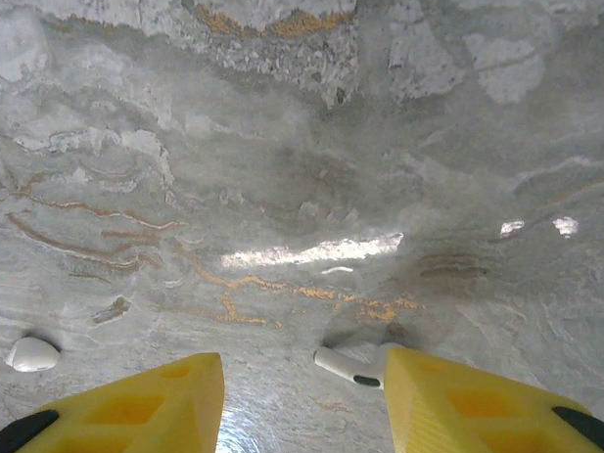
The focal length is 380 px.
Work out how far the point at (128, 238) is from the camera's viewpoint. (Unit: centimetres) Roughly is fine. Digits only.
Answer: 13
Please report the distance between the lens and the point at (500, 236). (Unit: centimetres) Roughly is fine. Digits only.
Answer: 9
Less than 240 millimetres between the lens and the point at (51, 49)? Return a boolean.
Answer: true
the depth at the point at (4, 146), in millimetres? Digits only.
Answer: 121
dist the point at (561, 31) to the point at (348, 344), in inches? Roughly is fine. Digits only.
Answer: 4
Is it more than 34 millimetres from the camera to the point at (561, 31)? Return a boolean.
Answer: true
